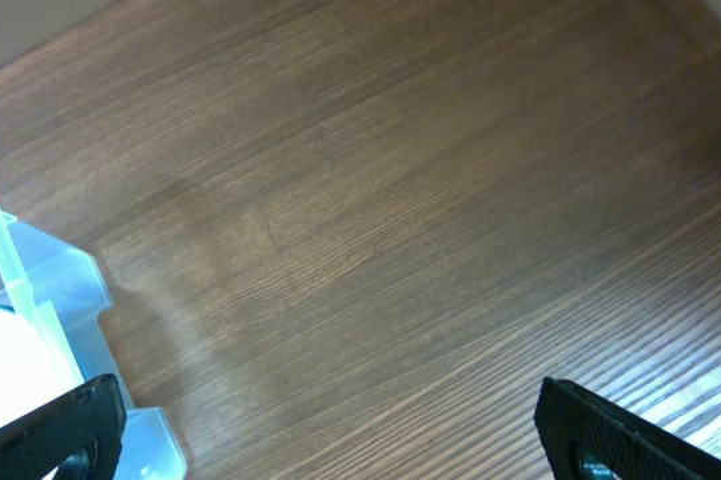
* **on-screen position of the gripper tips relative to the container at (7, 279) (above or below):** below
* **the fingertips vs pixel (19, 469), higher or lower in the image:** higher
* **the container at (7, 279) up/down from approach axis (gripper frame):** 7 cm down
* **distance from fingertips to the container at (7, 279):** 28 cm
